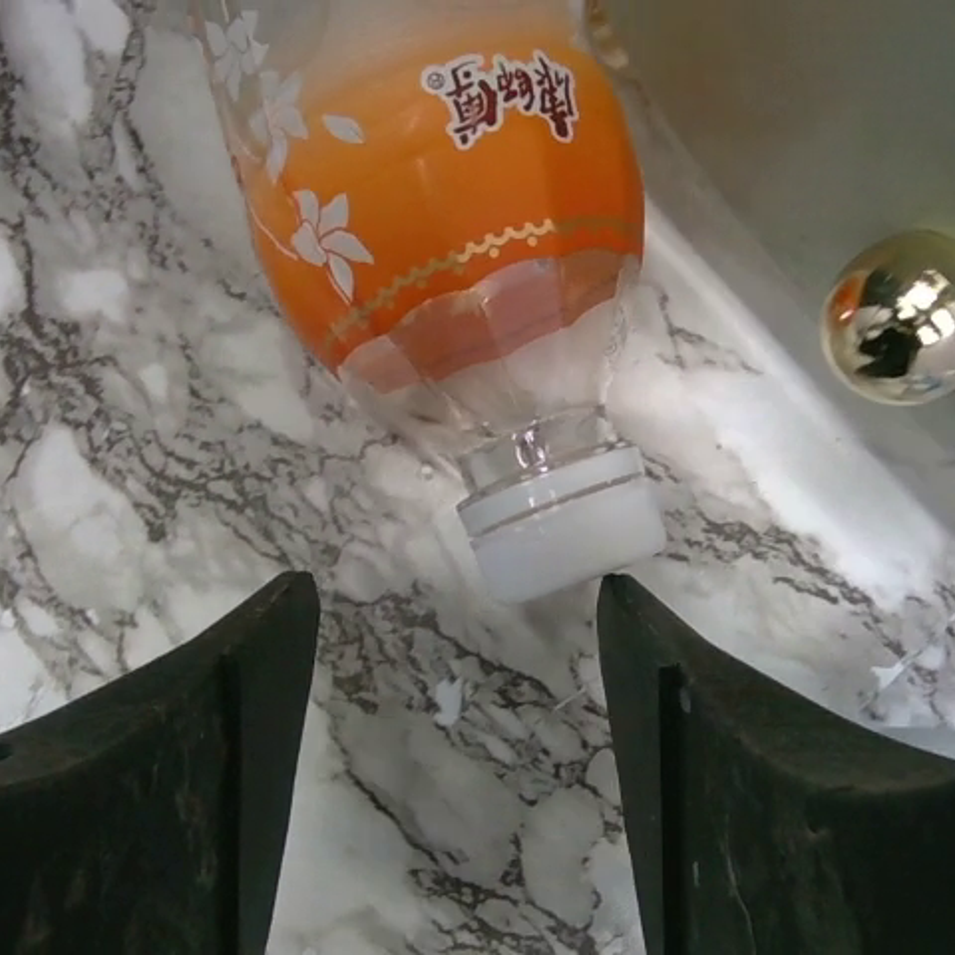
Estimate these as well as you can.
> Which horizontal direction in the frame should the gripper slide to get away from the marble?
right
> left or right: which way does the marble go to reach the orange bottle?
right
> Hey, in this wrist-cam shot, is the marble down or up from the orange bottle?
down
